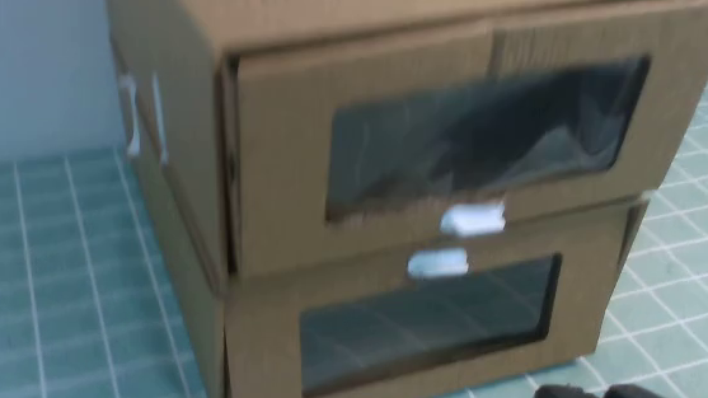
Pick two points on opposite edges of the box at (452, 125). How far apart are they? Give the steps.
Actual size ≈ 31.1 cm
Edge pixels: (156, 125), (685, 125)
Size in pixels = 685 − 156 = 529 px
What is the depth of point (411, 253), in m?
0.45
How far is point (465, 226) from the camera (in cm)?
42.7
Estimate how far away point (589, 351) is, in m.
0.57
